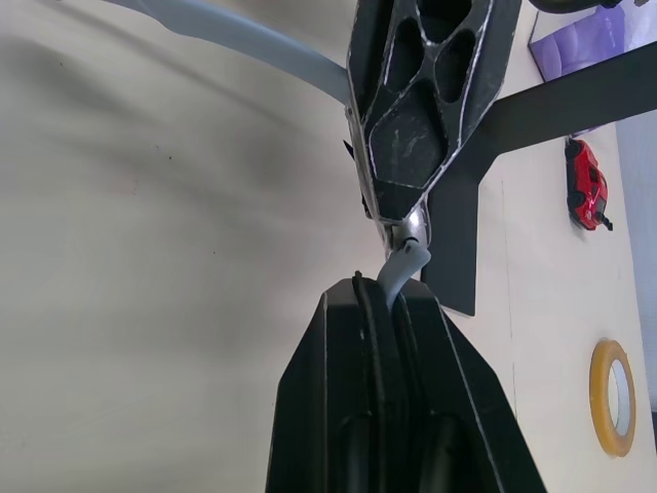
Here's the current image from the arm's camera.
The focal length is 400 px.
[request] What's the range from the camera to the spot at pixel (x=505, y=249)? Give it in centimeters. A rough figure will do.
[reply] Close to 30cm.
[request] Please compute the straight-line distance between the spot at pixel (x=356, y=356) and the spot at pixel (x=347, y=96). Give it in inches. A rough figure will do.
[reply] 2in or so.
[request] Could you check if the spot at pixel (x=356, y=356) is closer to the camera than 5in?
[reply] Yes
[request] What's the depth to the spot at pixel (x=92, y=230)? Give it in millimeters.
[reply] Close to 121mm.
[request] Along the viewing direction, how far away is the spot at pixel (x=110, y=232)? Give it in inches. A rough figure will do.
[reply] The spot at pixel (x=110, y=232) sits about 5in away.
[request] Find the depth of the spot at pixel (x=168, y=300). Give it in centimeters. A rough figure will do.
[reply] Looks like 13cm.
